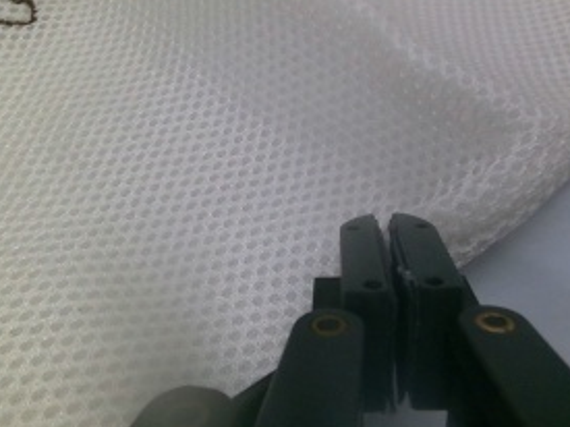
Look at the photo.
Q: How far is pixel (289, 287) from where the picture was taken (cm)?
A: 11.0 centimeters or so.
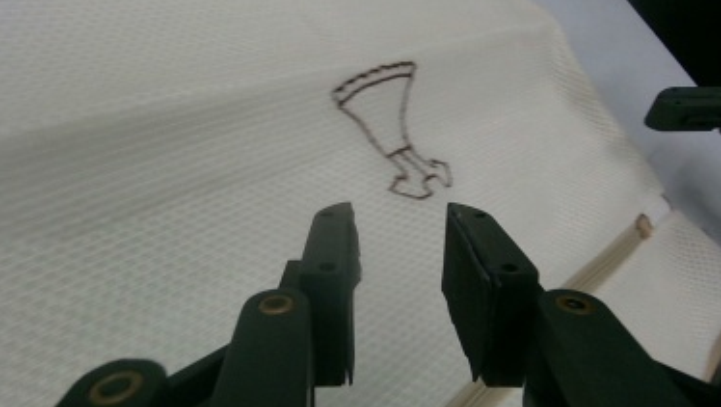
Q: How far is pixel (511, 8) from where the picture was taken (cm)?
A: 34.0 centimeters or so.
